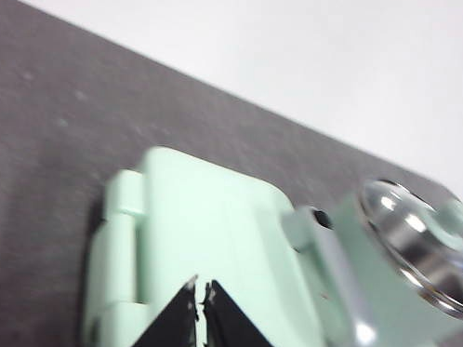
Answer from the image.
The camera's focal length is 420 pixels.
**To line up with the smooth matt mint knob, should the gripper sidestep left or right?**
right

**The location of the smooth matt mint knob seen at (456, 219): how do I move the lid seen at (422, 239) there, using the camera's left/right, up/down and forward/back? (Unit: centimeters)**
right 2.7; up 1.8; back 0.4

